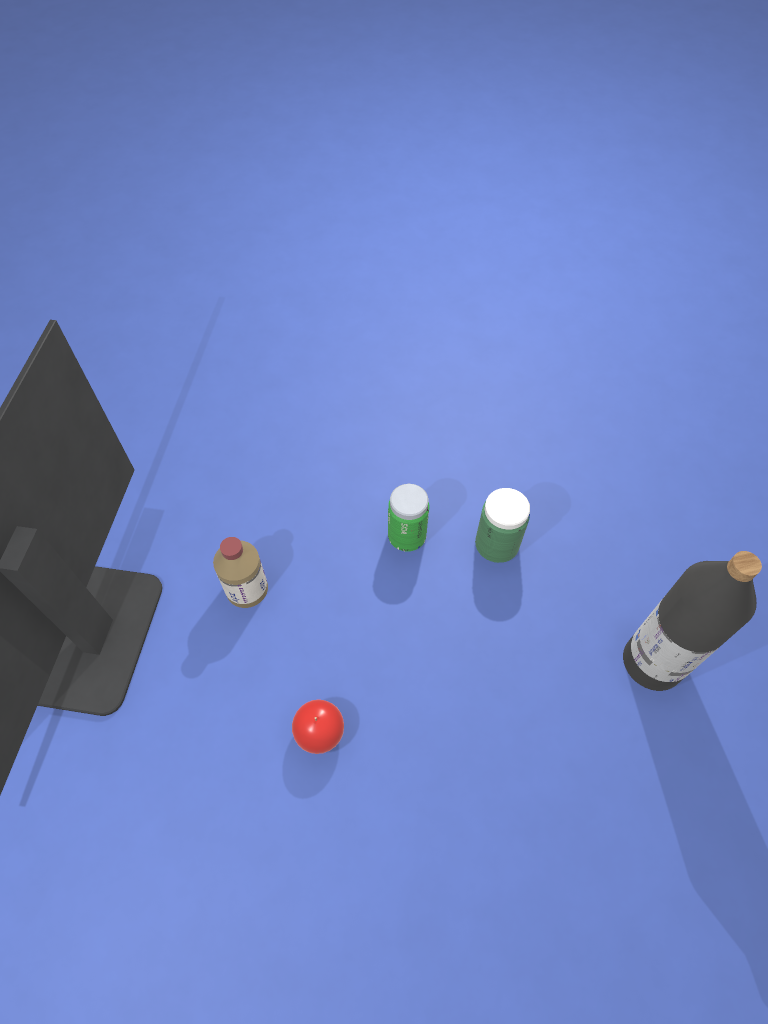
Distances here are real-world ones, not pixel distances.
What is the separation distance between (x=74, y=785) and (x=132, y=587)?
28.7cm

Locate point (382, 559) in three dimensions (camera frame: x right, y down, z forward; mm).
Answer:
(-2, 75, 1115)

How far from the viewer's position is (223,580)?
3.282 ft

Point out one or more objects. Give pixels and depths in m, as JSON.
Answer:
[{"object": "jar", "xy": [502, 525], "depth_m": 1.016}, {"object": "bottle", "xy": [693, 621], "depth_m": 0.824}]

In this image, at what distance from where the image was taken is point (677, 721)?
3.224ft

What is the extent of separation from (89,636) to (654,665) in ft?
2.548

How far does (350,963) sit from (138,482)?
781 mm

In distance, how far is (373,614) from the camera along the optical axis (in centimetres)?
106.6

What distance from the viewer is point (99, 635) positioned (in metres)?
1.013

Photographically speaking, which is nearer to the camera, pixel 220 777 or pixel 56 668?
pixel 220 777

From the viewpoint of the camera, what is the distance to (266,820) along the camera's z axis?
3.002 feet

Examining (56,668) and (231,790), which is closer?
(231,790)

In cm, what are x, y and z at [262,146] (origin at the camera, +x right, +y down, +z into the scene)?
(-29.4, -88.4, 170.3)

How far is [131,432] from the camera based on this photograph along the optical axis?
1247 millimetres

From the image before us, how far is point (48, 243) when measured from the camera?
151.5 centimetres

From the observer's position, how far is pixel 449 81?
185.9 cm

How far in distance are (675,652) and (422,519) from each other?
1.266 feet
